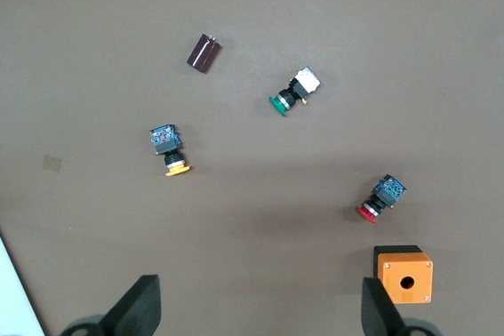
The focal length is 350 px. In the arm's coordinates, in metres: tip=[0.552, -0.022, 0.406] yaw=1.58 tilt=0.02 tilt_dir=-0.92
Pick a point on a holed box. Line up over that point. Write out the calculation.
Holed box: pixel (404, 275)
Going straight down, the gripper lands at: (282, 163)
Offset right in the image ~ 0.188 m
Offset up in the image ~ -0.171 m
Image right, in the arm's axes = (cos(yaw), sin(yaw)) = (cos(1.58), sin(1.58)) = (-0.009, 1.000)
Image up, in the arm's axes = (-sin(yaw), cos(yaw)) = (-1.000, -0.009)
Move = offset right * image right + offset up * image up = 0.188 * (-0.009, 1.000) + (-0.171) * (-1.000, -0.009) = (0.169, 0.190) m
Goal = tip + move = (0.552, -0.022) + (0.169, 0.190) = (0.721, 0.168) m
Length of the move = sqrt(0.169**2 + 0.190**2) = 0.254 m
Lined up already (within 0.02 m)? 0.254 >= 0.02, so no
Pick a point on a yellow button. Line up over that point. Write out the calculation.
Yellow button: pixel (170, 148)
Going straight down, the gripper lands at: (282, 163)
Offset right in the image ~ -0.175 m
Offset up in the image ~ 0.030 m
Image right, in the arm's axes = (cos(yaw), sin(yaw)) = (cos(1.58), sin(1.58)) = (-0.009, 1.000)
Image up, in the arm's axes = (-sin(yaw), cos(yaw)) = (-1.000, -0.009)
Move = offset right * image right + offset up * image up = -0.175 * (-0.009, 1.000) + 0.030 * (-1.000, -0.009) = (-0.028, -0.175) m
Goal = tip + move = (0.552, -0.022) + (-0.028, -0.175) = (0.524, -0.197) m
Length of the move = sqrt((-0.028)**2 + (-0.175)**2) = 0.177 m
Lined up already (within 0.02 m)? 0.177 >= 0.02, so no
